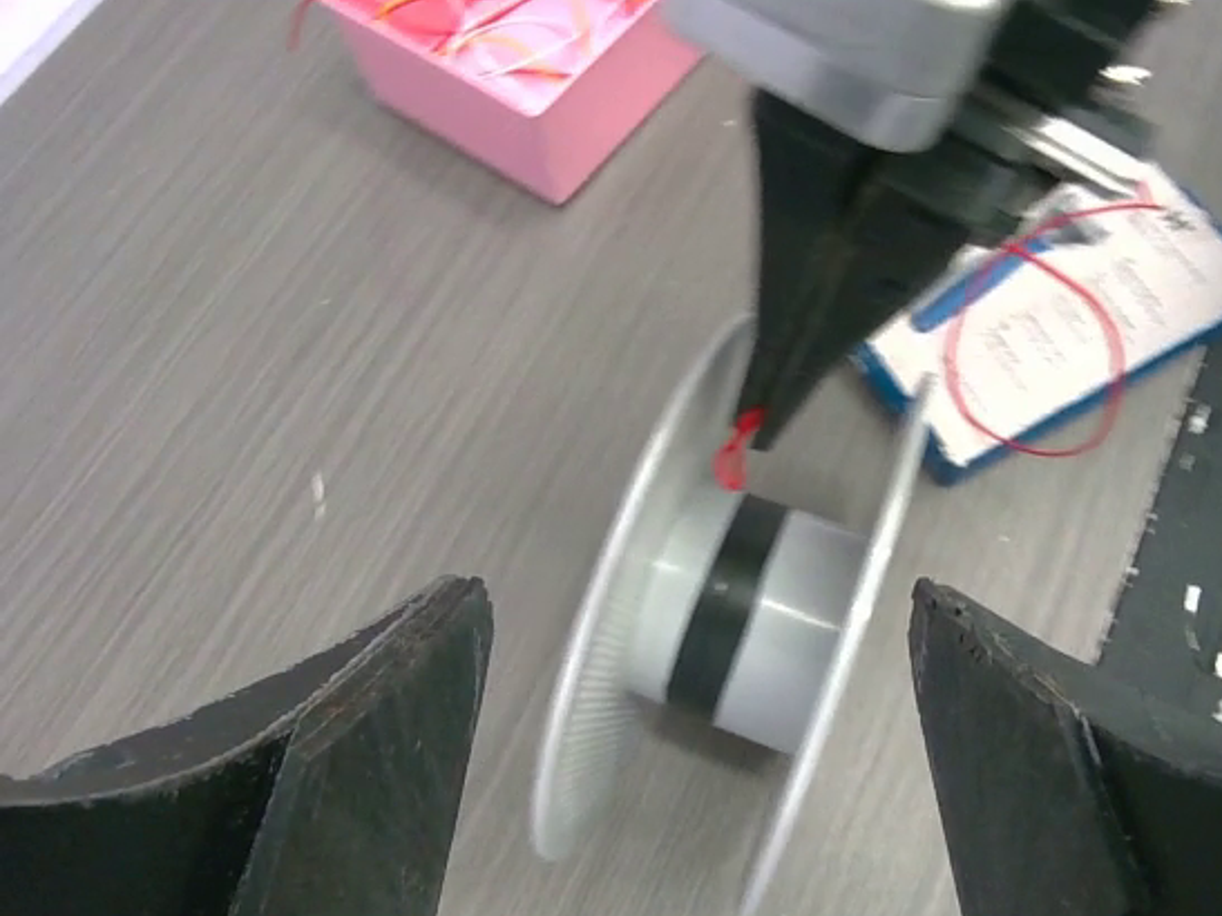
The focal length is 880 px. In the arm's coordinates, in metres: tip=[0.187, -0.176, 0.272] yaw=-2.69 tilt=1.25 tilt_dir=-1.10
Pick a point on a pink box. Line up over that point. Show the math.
Pink box: pixel (543, 128)
Spot straight below the gripper: (718, 707)
Offset right in the picture: about -0.087 m
Offset up in the picture: about 0.287 m
Picture right, in the arm's axes = (cos(yaw), sin(yaw)) = (cos(-2.69), sin(-2.69)) = (-0.900, -0.436)
Picture up, in the arm's axes = (-sin(yaw), cos(yaw)) = (0.436, -0.900)
Move = offset right * picture right + offset up * picture up = -0.087 * (-0.900, -0.436) + 0.287 * (0.436, -0.900) = (0.203, -0.220) m
Target = tip + move = (0.187, -0.176) + (0.203, -0.220) = (0.390, -0.396) m
Length of the move = sqrt(0.203^2 + (-0.220)^2) = 0.299 m
Lined up to begin with (within 0.02 m)? 0.299 >= 0.02, so no
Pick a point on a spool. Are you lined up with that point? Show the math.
Spool: pixel (727, 606)
Spot straight below the gripper: (718, 707)
Offset right in the picture: about 0.004 m
Offset up in the picture: about 0.028 m
Picture right, in the arm's axes = (cos(yaw), sin(yaw)) = (cos(-2.69), sin(-2.69)) = (-0.900, -0.436)
Picture up, in the arm's axes = (-sin(yaw), cos(yaw)) = (0.436, -0.900)
Move = offset right * picture right + offset up * picture up = 0.004 * (-0.900, -0.436) + 0.028 * (0.436, -0.900) = (0.009, -0.027) m
Target = tip + move = (0.187, -0.176) + (0.009, -0.027) = (0.196, -0.203) m
Length of the move = sqrt(0.009^2 + (-0.027)^2) = 0.028 m
Lined up (within 0.02 m)? 0.028 >= 0.02, so no
